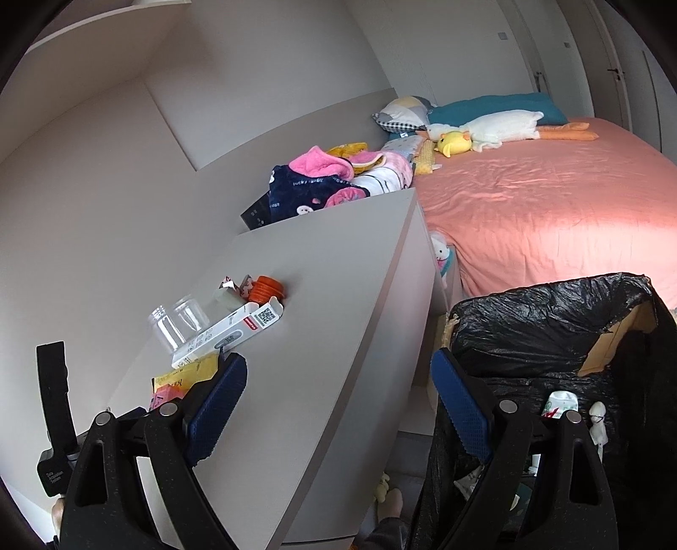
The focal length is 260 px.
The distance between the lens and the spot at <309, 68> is 0.995 meters.
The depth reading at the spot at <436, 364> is 0.108 meters.
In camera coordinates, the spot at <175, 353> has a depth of 0.292 meters.
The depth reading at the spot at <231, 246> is 0.634 meters.
